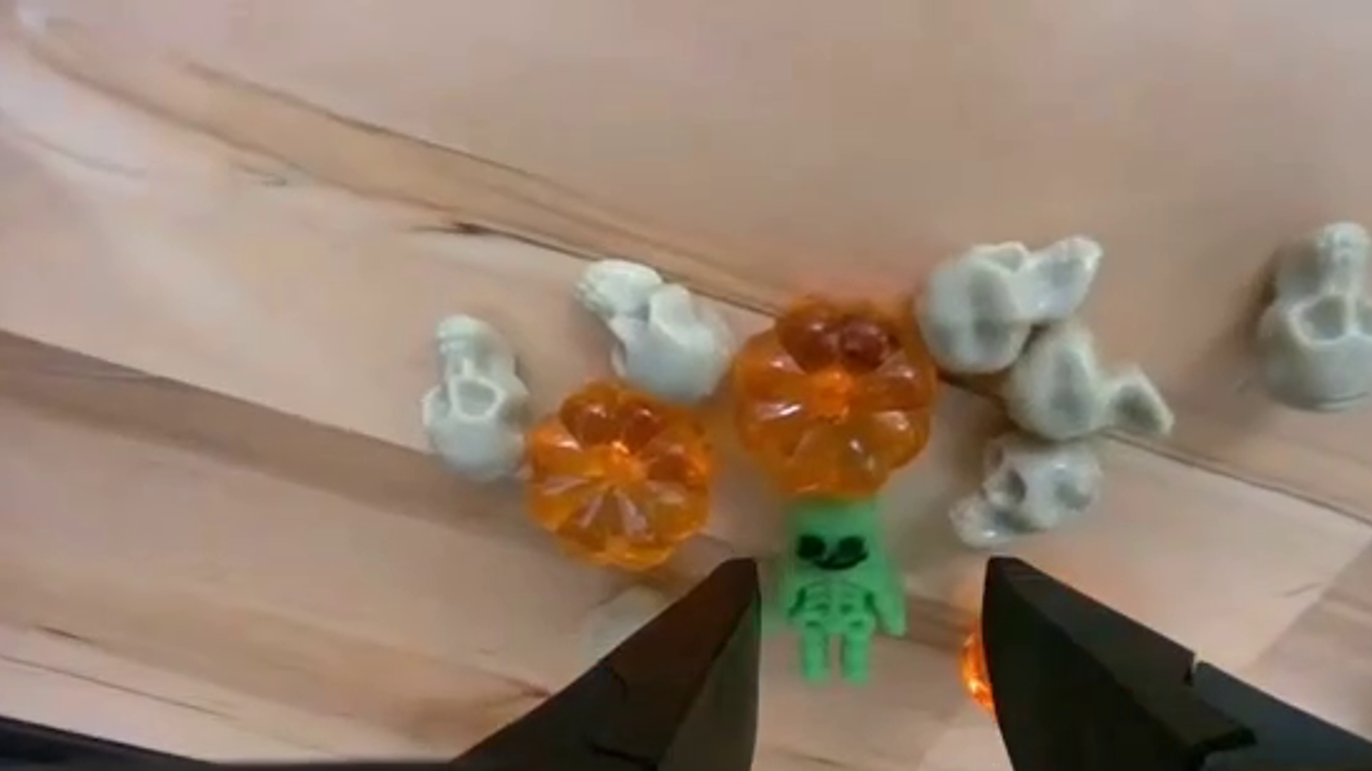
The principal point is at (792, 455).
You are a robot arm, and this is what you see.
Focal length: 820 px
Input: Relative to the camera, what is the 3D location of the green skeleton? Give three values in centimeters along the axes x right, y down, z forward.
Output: (0.4, 1.6, 10.7)
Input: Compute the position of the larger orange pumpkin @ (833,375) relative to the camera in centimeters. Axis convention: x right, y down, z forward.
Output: (0.3, -0.8, 9.0)
